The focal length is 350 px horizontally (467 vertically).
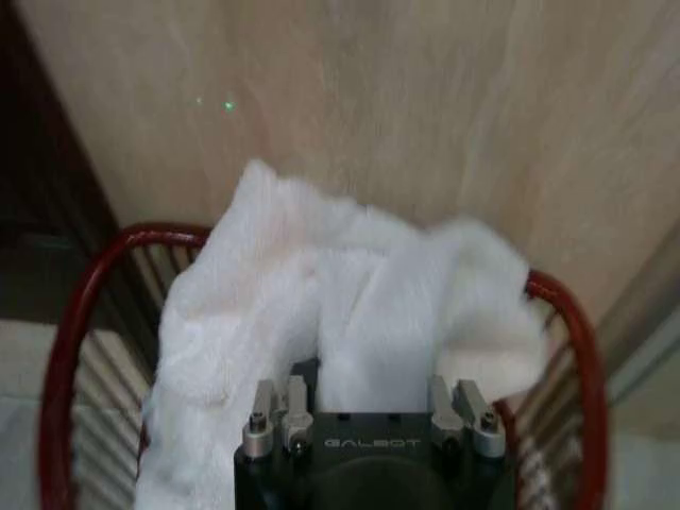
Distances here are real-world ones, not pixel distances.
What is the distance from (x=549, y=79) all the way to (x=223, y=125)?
0.744 feet

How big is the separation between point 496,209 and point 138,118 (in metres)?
0.290

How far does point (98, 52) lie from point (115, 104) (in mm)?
29

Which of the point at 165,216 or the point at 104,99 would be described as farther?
the point at 165,216

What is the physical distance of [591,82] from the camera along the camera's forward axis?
220mm

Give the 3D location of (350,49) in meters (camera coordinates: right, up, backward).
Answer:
(0.005, 0.101, -0.220)

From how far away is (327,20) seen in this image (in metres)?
0.212

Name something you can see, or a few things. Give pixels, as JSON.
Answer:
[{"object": "hamper", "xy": [67, 319]}, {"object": "towel", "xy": [320, 265]}]

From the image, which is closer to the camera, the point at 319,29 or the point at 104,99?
the point at 319,29

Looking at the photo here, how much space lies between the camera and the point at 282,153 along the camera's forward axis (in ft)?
0.881

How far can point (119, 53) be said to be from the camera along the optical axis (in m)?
0.235

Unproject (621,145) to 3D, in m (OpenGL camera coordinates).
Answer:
(0.198, 0.061, -0.244)

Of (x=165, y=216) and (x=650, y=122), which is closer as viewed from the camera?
(x=650, y=122)

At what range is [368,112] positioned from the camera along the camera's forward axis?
0.799ft

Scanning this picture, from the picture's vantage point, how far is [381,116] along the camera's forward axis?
0.245 metres

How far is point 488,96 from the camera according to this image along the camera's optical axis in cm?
23.1

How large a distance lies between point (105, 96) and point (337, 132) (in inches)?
6.83

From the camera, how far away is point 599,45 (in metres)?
0.207
